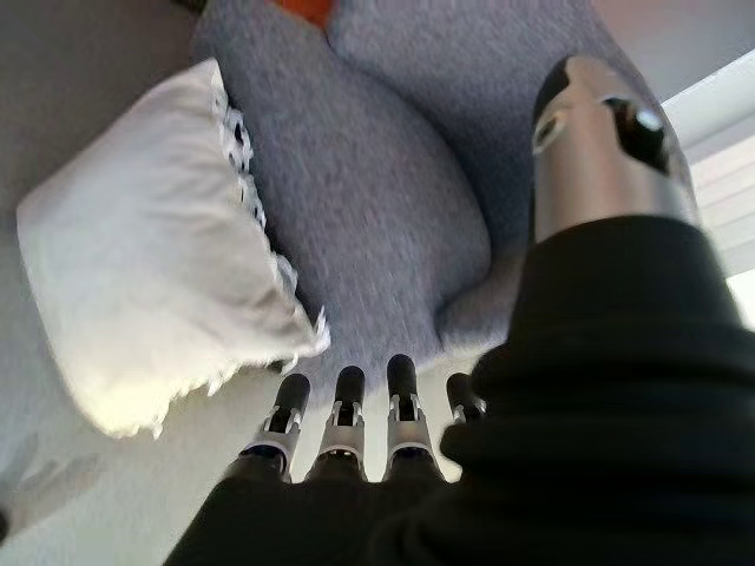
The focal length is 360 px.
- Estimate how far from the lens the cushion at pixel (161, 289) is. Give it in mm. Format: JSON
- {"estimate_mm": 375}
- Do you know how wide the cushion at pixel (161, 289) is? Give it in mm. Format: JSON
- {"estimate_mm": 300}
